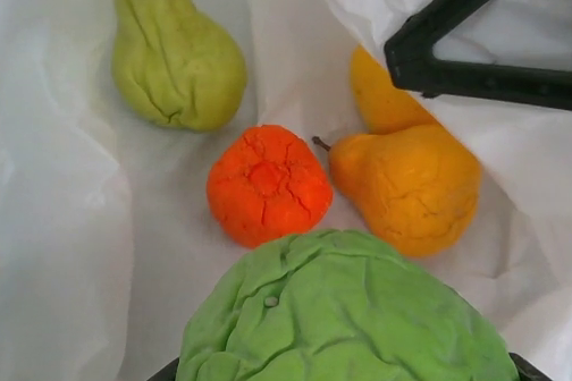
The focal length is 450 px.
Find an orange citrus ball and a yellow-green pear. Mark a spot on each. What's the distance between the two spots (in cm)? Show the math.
Orange citrus ball: at (268, 183), depth ≈ 21.0 cm
Yellow-green pear: at (174, 52), depth ≈ 21.6 cm
Difference across the image ≈ 8.0 cm
Depth difference = 21.6 − 21.0 = 0.6 cm
Straight-line distance = √(difference across the image² + depth difference²) = √(8.0² + 0.6²) = 8.0 cm
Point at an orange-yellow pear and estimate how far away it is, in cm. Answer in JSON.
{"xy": [415, 185], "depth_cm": 21.1}
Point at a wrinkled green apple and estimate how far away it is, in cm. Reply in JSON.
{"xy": [342, 372], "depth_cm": 6.4}
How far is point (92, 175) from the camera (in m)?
0.23
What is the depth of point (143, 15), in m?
0.22
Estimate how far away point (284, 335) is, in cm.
6.8
